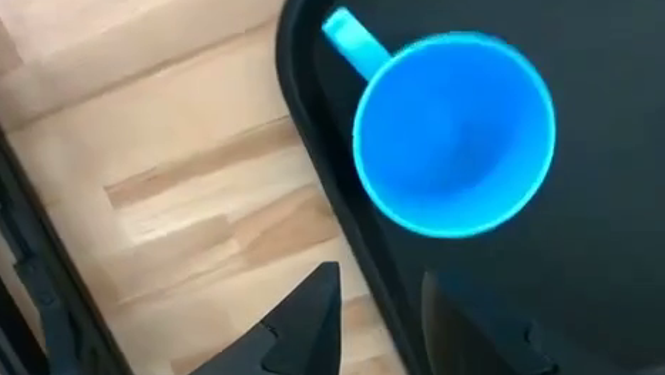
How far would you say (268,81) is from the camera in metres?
0.28

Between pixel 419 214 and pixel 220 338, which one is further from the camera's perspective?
pixel 220 338

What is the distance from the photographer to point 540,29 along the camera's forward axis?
0.27 m

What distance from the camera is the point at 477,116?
0.838 ft

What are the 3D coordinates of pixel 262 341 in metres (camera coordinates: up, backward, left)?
(-0.023, -0.067, 0.010)

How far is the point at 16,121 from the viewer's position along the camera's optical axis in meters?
0.30

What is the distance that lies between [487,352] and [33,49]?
0.32 meters

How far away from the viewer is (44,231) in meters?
0.30

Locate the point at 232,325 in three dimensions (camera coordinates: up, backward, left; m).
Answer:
(-0.096, -0.318, 0.069)

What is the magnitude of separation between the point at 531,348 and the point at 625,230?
0.27 m

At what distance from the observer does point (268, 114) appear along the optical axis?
0.29m

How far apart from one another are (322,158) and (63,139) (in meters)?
0.17

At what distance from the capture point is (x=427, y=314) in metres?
0.10

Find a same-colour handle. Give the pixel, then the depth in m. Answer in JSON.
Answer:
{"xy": [351, 42], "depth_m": 0.202}

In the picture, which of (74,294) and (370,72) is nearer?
(370,72)

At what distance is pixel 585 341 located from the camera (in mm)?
303

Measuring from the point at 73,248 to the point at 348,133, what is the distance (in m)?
0.20

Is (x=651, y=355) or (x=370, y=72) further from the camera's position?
(x=651, y=355)
